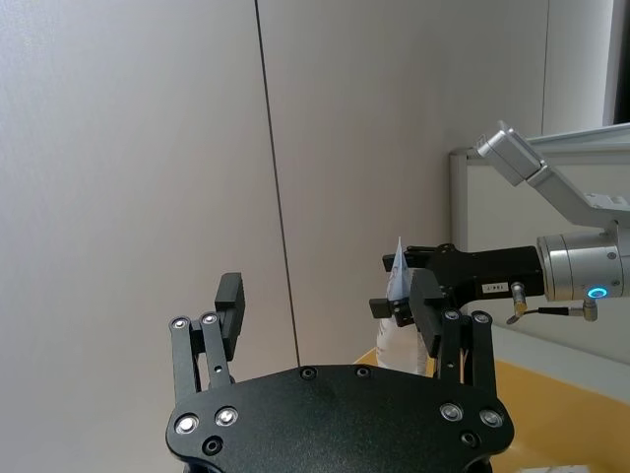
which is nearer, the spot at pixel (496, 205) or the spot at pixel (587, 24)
the spot at pixel (496, 205)
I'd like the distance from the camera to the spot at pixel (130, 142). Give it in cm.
38.9cm
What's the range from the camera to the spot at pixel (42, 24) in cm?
32.8cm
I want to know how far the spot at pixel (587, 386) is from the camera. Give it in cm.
62.1cm
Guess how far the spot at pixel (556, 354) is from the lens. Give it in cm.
71.8cm
